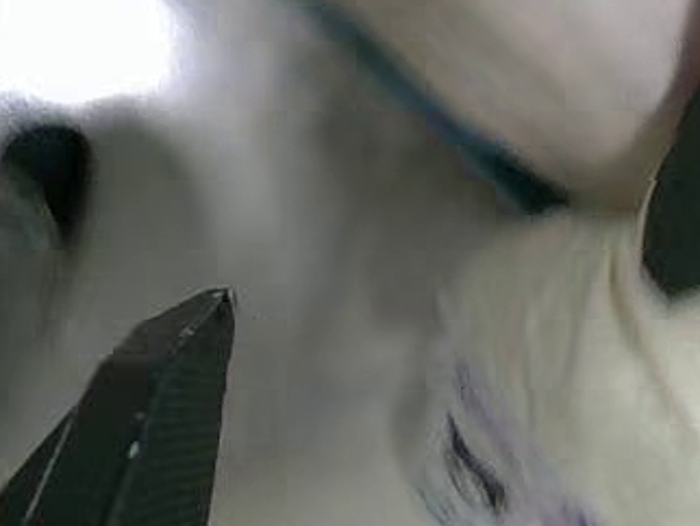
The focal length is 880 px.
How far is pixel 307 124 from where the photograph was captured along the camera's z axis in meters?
0.648

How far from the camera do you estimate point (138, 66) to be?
619 mm

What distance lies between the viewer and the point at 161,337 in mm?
99

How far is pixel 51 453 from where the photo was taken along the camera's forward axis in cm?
8.3

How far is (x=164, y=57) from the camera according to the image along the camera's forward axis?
621 millimetres

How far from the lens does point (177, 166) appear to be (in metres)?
0.640

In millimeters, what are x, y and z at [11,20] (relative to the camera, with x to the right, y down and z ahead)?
(-227, -164, 602)

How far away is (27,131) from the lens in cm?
61.5

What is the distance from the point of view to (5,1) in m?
0.598

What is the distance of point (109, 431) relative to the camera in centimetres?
8.3
